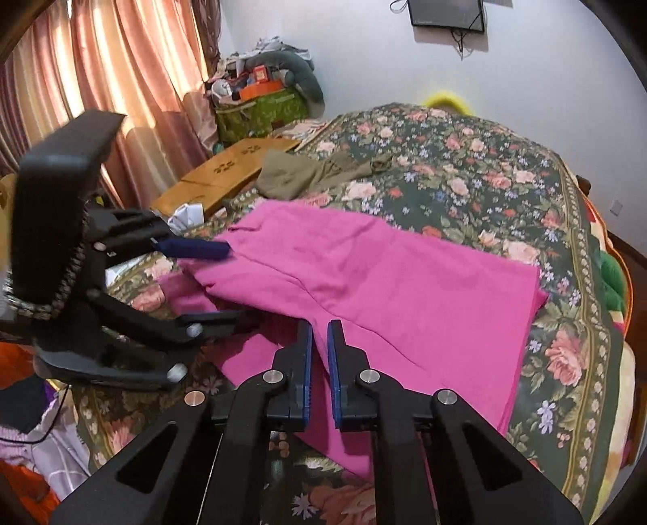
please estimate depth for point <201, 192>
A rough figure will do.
about 68 cm
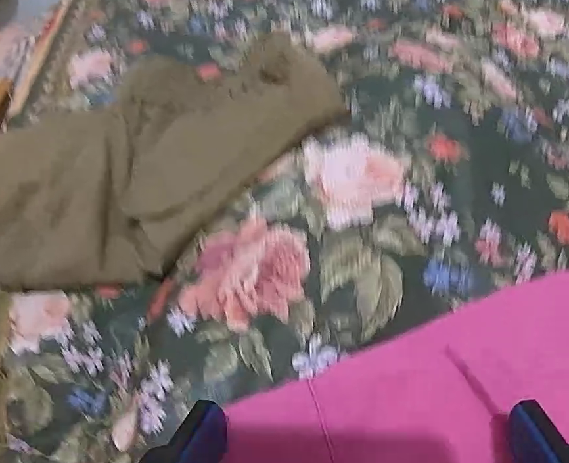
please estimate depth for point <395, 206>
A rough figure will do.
about 19 cm
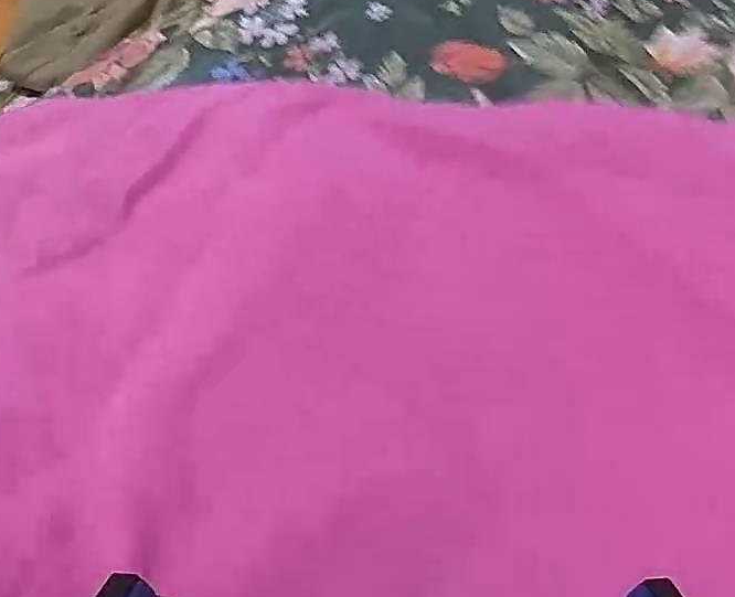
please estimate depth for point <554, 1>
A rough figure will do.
about 27 cm
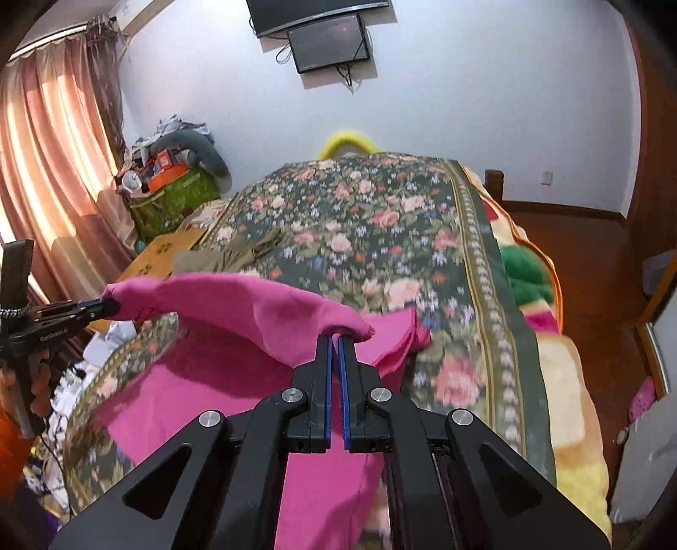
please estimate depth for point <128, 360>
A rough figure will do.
about 39 cm
